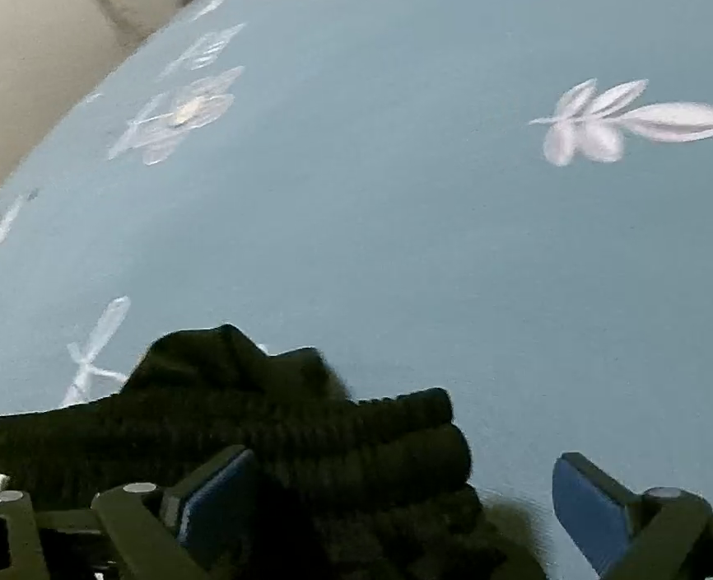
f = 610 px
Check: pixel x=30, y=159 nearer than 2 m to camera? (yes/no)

yes

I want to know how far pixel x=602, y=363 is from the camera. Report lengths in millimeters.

The depth is 228 mm.

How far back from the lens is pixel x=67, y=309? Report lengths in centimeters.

The depth is 53.6 cm.

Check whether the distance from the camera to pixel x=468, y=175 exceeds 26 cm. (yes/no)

yes

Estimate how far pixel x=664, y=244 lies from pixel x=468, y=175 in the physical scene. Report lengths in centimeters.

I get 13.4 cm.

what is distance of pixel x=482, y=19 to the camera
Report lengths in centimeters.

It's about 47.8 cm away.

